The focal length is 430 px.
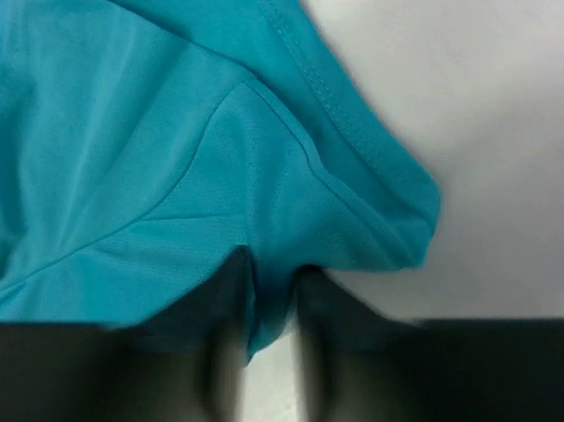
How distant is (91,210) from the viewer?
0.199 m

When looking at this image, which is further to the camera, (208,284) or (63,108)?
(63,108)

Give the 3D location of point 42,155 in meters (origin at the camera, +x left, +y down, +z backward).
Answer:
(0.120, -0.028, -0.208)

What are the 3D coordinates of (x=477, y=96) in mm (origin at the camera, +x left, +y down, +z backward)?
(-70, -41, -153)

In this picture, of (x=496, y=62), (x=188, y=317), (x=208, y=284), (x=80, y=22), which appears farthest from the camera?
(x=80, y=22)

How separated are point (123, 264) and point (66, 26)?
0.118m

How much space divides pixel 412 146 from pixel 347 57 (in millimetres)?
43

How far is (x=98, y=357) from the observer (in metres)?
0.032

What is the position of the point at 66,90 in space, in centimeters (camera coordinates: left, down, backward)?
(10.5, -5.8, -20.1)

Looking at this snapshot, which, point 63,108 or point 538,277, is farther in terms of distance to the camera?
point 63,108

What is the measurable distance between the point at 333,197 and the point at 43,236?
0.490 ft

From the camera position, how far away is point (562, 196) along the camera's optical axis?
0.486 ft

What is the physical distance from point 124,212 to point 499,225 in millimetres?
156

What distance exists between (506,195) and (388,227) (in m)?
0.044

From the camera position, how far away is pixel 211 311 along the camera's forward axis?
0.087 metres

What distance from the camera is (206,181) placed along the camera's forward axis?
18.2cm

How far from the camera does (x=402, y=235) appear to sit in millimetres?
154

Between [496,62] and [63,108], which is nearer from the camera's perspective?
[496,62]

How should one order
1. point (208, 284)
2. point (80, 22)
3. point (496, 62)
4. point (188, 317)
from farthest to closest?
point (80, 22) → point (496, 62) → point (208, 284) → point (188, 317)

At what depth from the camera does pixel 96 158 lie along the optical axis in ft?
0.644

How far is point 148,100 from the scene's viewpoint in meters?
0.188

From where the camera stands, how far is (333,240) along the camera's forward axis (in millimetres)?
158

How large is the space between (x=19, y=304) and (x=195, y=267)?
0.347 ft
